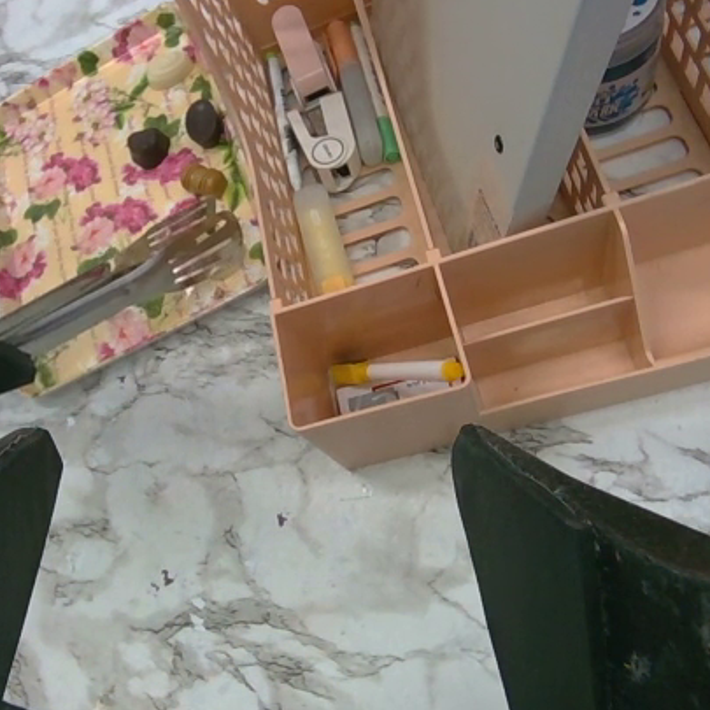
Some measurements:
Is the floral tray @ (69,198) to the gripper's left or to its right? Left, as far as I can tell.
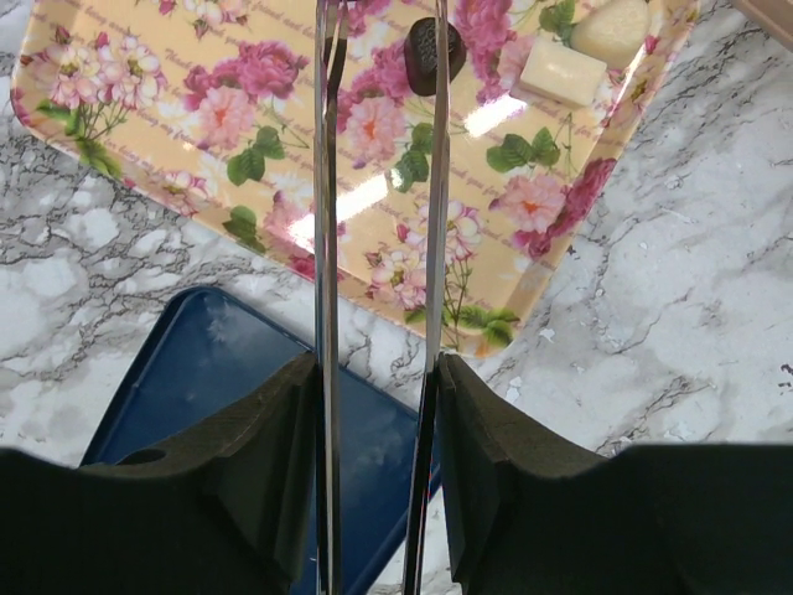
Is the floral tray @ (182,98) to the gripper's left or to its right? Left, as far as I can tell.
